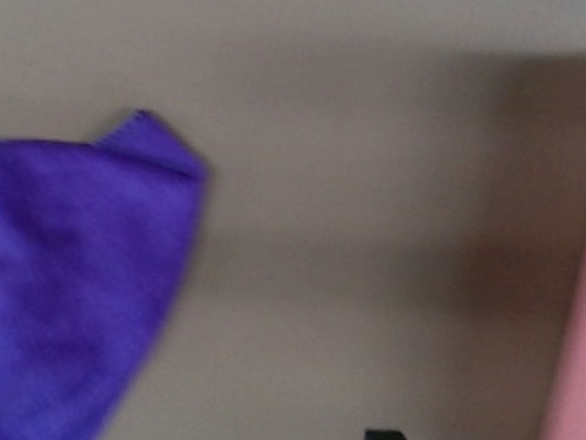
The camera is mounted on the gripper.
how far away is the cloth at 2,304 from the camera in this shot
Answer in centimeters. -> 31.4
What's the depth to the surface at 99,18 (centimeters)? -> 30.8
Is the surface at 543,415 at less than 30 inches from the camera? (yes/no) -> Yes
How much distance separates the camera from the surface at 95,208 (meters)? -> 0.323
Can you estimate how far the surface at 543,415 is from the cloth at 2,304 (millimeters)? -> 268
